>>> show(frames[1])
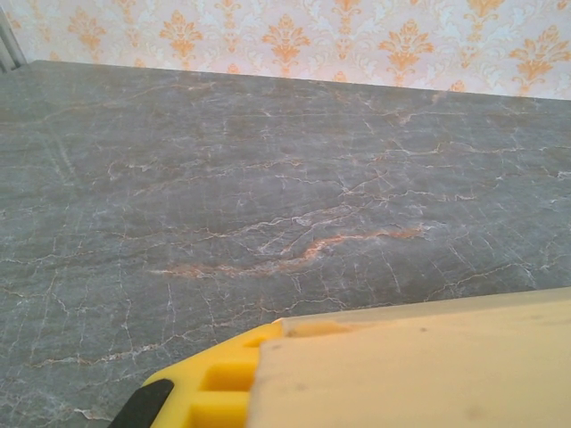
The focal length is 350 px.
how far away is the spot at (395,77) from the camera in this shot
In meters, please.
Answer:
It's about 0.426 metres away.
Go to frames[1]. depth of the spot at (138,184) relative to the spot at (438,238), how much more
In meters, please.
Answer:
I'd say 0.049 metres.
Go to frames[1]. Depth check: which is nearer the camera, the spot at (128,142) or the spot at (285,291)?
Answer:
The spot at (285,291) sits closer.
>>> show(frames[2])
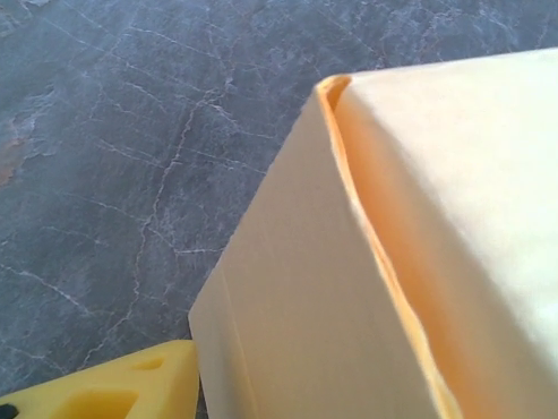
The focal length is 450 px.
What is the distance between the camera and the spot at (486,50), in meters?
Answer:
The spot at (486,50) sits about 0.229 metres away.
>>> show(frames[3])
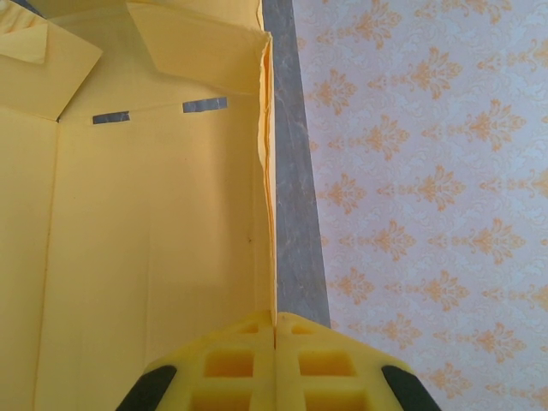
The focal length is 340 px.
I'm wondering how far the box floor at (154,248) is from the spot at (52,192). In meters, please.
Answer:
0.054 metres or so.
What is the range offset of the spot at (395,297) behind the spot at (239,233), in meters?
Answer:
It's 0.345 metres farther away.
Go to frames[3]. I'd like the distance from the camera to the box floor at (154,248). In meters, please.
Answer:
It's about 0.142 metres away.
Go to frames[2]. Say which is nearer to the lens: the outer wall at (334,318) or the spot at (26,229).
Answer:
The outer wall at (334,318) is the nearer one.
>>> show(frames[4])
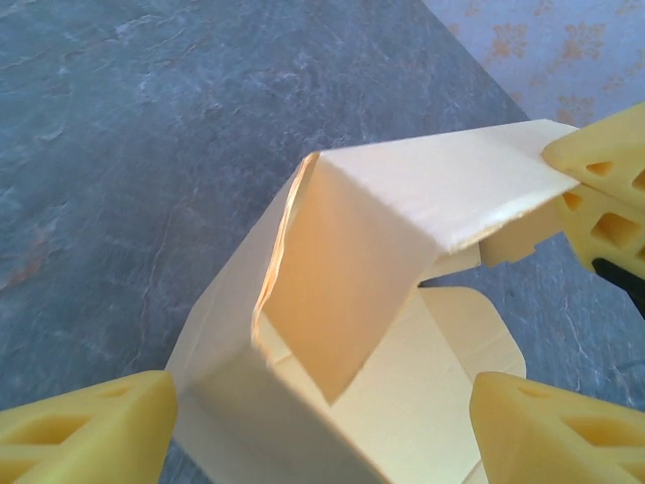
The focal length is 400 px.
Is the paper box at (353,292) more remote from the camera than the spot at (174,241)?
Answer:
no
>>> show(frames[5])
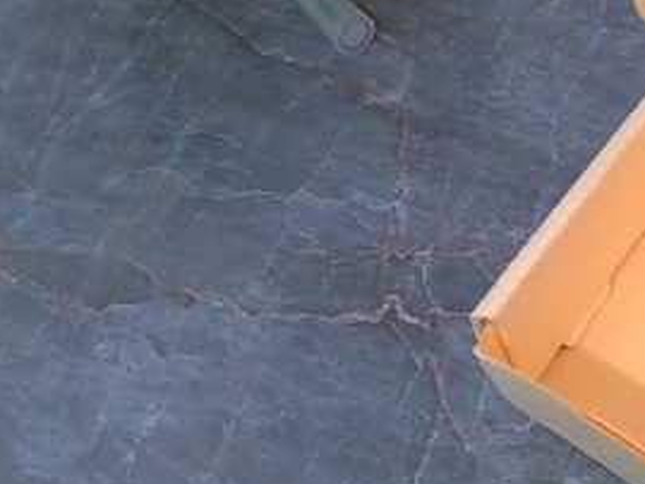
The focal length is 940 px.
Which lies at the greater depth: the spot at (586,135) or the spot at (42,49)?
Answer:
The spot at (42,49), it's more distant.
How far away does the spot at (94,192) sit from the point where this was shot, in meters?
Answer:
Roughly 0.292 metres.
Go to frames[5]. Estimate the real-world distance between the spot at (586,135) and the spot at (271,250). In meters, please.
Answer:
My estimate is 0.090 metres.
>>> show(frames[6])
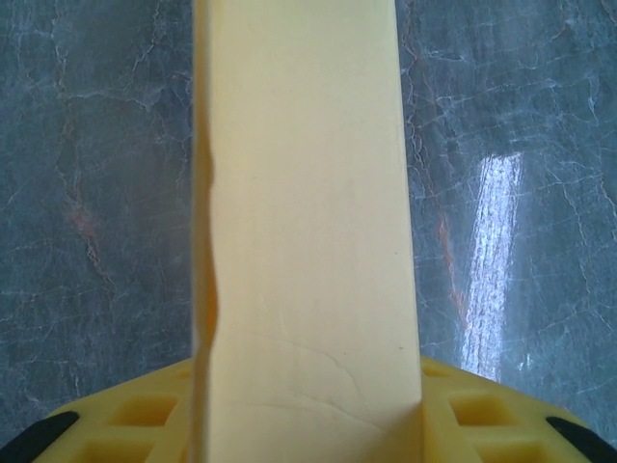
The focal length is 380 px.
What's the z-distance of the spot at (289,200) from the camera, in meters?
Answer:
Roughly 0.067 metres.
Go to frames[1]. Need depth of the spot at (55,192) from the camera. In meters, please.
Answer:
Roughly 0.270 metres from the viewpoint.
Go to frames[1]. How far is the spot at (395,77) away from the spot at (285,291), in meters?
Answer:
Roughly 0.339 metres in a straight line.
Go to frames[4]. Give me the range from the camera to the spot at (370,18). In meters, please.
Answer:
It's about 0.438 metres away.
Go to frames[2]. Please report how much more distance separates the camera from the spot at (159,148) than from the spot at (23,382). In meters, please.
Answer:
It's 0.034 metres deeper.
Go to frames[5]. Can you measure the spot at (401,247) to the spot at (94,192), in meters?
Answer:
Around 0.097 metres, point to point.
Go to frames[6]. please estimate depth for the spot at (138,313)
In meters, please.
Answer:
The depth is 0.171 metres.
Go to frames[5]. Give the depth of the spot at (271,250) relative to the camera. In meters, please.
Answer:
Its depth is about 0.262 metres.
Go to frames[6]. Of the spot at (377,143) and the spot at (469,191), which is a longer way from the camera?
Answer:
The spot at (469,191) is further.
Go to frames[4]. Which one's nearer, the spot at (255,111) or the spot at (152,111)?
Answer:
The closer one is the spot at (152,111).
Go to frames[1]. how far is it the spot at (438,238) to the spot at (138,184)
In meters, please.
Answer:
They're about 0.224 metres apart.
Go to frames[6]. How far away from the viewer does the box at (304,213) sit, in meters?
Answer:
0.067 metres.
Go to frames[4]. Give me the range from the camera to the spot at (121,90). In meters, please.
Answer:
0.216 metres, roughly.
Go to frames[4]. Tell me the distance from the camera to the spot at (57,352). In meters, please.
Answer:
Depth: 0.146 metres.
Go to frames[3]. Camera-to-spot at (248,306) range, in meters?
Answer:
The spot at (248,306) sits about 0.132 metres away.
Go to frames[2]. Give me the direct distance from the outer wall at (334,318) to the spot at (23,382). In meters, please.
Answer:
Approximately 0.091 metres.
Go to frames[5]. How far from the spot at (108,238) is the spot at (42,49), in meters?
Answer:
Around 0.082 metres.
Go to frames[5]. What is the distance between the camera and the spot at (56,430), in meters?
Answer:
Around 0.255 metres.
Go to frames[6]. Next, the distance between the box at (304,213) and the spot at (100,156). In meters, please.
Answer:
About 0.151 metres.
